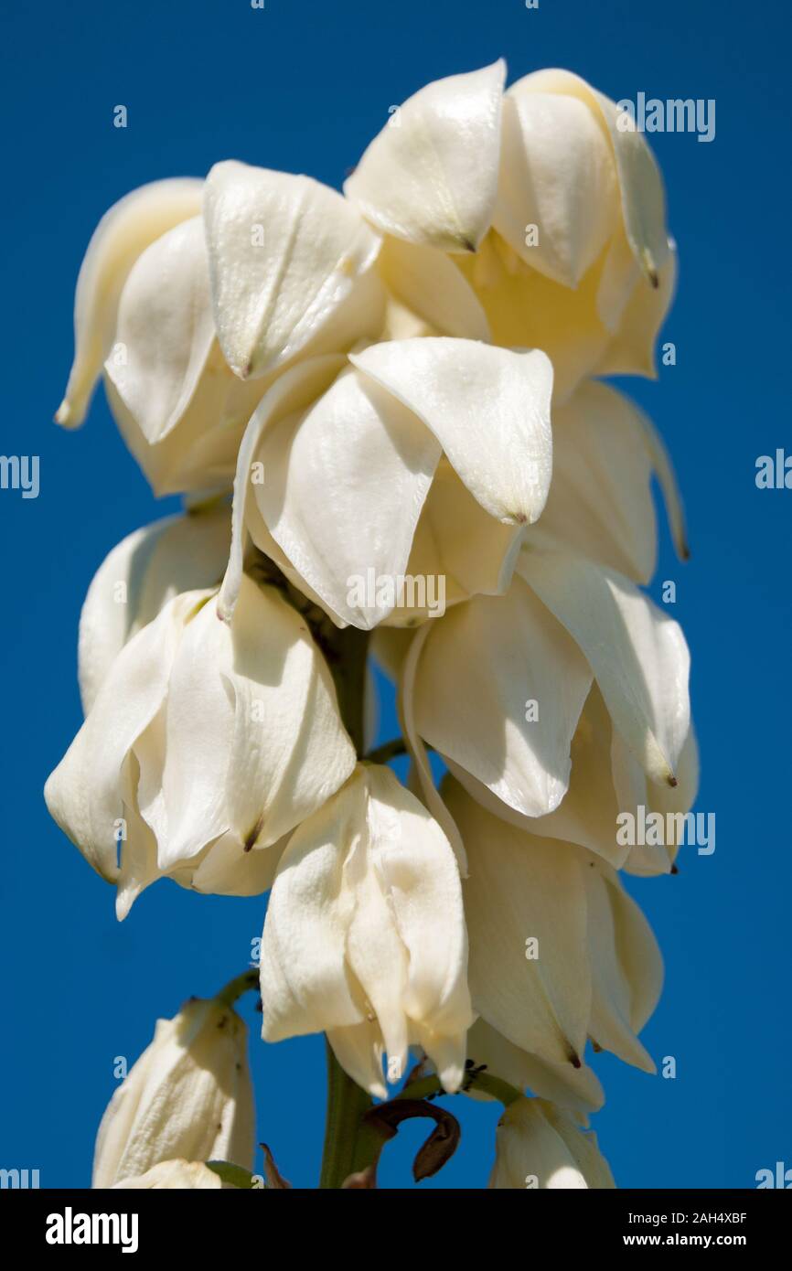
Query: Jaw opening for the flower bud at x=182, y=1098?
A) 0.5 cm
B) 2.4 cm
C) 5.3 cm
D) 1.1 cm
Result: B
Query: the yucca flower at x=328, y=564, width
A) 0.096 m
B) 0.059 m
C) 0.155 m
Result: A
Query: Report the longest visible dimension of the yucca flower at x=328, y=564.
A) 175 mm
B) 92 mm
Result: A
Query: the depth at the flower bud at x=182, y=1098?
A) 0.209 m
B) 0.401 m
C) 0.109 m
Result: B
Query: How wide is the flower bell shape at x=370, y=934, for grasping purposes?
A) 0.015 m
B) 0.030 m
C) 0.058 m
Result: B
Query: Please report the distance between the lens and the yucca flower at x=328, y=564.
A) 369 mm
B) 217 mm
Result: A
